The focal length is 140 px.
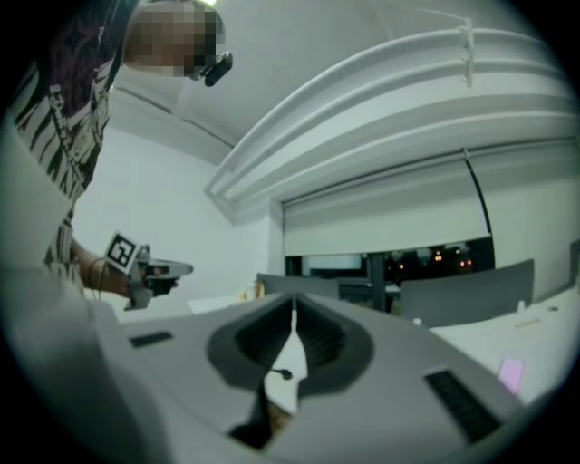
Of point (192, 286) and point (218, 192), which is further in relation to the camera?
point (218, 192)

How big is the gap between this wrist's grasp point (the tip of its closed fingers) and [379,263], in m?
1.007

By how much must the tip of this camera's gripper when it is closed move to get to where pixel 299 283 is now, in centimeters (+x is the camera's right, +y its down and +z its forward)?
(4.8, 33.0, 81.0)

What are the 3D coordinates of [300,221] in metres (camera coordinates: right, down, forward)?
(0.069, -0.071, 1.395)

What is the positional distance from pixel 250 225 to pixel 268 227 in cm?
37.3

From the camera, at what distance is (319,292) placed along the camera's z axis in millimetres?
807

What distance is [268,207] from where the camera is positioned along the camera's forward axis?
144.5cm

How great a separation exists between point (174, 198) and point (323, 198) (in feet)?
5.767

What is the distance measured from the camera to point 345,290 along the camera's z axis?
1.020 meters

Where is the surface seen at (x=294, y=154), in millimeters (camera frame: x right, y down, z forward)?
(4, -685, 1175)

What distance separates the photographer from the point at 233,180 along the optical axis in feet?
4.867

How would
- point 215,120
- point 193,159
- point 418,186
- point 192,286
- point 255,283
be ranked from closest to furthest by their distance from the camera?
point 418,186
point 255,283
point 192,286
point 193,159
point 215,120

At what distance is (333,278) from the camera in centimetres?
117.4

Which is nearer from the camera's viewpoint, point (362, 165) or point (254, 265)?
point (362, 165)

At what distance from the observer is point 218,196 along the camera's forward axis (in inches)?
72.47

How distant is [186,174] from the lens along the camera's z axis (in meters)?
1.500

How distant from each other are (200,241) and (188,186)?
2.494 feet

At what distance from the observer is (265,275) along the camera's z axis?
45.51 inches

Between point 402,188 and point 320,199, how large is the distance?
0.707m

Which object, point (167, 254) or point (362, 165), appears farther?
point (167, 254)

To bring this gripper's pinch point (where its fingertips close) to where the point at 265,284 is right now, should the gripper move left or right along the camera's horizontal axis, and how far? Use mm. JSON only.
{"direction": "left", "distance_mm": 237}

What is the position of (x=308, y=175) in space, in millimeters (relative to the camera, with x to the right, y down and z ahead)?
(131, -469, 1156)

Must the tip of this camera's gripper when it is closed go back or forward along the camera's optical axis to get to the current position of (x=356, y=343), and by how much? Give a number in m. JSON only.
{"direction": "back", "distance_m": 0.058}

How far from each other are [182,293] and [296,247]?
1440 mm

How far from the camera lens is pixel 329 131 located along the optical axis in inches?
37.03

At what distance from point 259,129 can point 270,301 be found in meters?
1.088

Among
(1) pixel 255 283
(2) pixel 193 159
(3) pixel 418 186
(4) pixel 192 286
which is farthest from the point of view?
(2) pixel 193 159
